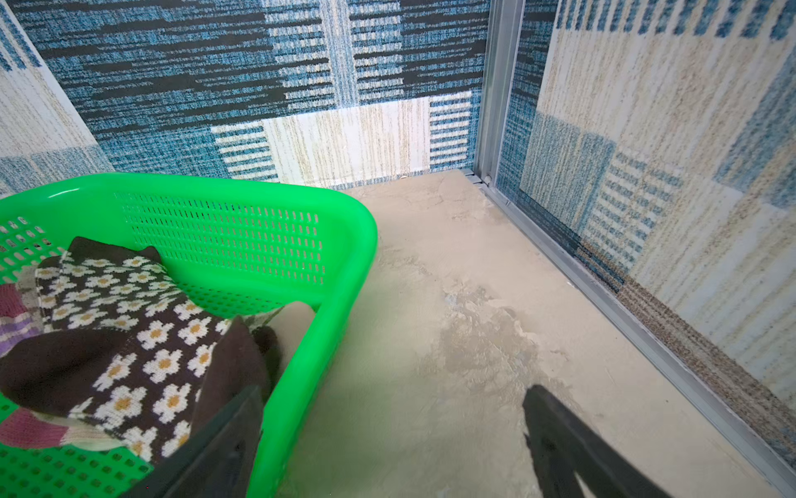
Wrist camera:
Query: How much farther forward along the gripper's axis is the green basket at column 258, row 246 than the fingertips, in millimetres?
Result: 182 mm in the pointing direction.
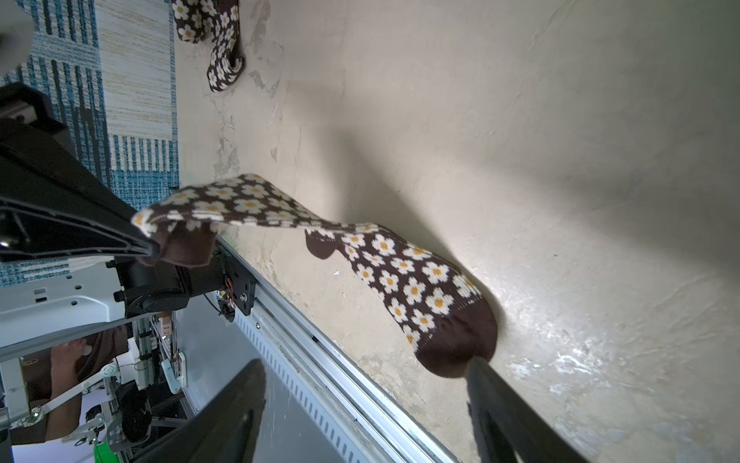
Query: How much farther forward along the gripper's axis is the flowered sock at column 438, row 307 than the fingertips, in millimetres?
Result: 98 mm in the pointing direction.
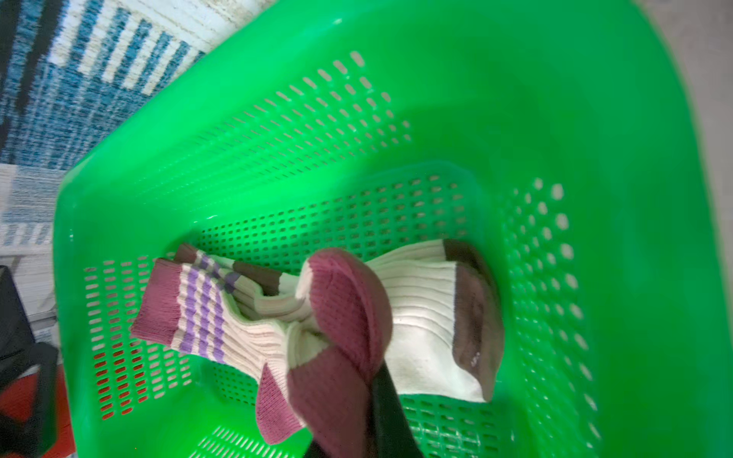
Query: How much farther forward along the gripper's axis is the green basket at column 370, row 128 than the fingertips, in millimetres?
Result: 87 mm in the pointing direction.
